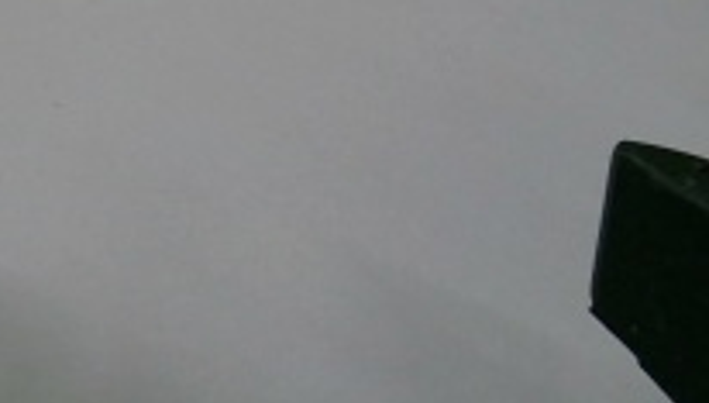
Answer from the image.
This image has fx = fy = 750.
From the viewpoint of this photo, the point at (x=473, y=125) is 210 mm away.
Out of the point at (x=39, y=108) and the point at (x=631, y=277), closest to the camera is the point at (x=631, y=277).
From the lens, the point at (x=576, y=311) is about 177 mm away.
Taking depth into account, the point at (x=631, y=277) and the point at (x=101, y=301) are 94 mm apart.
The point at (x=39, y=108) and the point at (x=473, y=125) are 114 mm apart.
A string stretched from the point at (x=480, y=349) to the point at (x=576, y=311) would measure 28 mm.
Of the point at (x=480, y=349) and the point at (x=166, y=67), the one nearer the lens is the point at (x=480, y=349).
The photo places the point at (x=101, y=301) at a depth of 142 mm.
